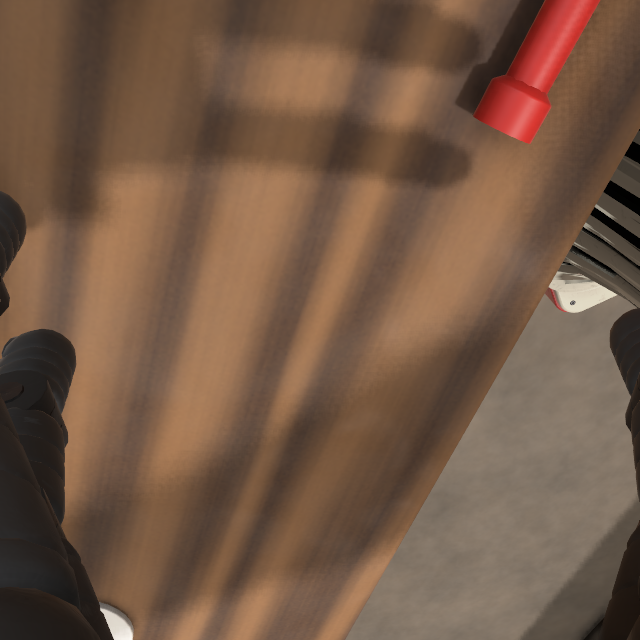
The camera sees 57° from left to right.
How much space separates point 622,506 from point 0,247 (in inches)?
70.00

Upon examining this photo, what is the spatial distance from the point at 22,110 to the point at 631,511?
1.79 m

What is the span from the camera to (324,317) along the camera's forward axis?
0.746ft

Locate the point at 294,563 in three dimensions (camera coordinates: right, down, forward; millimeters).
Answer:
(-13, 127, 307)

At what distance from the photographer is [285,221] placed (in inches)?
8.05

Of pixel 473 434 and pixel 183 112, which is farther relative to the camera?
pixel 473 434

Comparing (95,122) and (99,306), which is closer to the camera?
(95,122)

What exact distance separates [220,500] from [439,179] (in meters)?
0.18

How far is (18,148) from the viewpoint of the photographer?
18.2 centimetres

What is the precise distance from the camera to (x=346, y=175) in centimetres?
19.8

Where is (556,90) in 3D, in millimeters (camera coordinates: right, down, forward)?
(77, -74, 190)

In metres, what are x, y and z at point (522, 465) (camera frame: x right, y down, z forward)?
(0.499, 0.358, 1.445)

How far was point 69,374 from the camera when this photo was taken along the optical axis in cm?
14.0

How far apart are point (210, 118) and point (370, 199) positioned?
0.195 feet

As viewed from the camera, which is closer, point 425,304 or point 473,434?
point 425,304

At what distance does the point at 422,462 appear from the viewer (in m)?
0.28

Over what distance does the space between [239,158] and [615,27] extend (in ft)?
0.41

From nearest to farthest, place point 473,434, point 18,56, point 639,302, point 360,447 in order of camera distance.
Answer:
1. point 18,56
2. point 360,447
3. point 639,302
4. point 473,434

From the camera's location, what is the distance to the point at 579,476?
1489mm

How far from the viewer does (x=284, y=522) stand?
289 mm

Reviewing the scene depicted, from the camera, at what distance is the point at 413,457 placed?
27.4cm

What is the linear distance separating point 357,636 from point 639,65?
1.90 m

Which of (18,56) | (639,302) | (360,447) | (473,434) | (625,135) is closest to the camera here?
(18,56)
